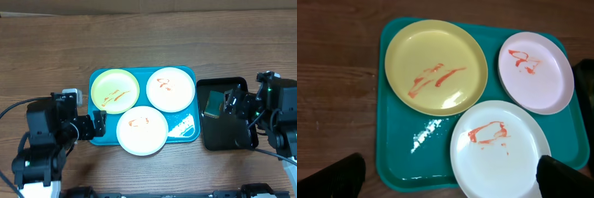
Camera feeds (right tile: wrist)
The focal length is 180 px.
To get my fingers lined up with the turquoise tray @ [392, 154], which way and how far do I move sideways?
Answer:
Left 9cm
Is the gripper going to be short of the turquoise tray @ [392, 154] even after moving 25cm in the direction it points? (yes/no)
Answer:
No
